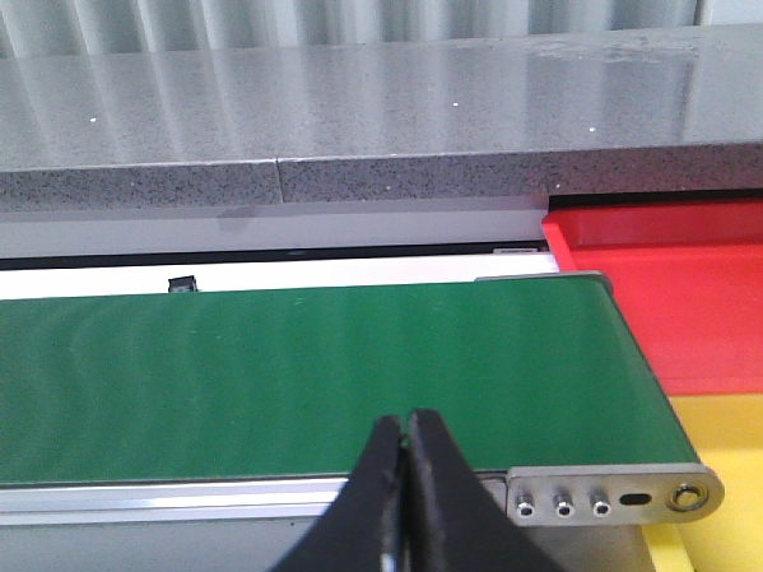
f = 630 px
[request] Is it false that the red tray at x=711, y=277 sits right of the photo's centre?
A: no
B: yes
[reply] A
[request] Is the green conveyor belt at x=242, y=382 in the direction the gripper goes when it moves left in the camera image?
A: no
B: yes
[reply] B
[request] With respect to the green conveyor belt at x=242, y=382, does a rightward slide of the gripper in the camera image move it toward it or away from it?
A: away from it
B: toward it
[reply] A
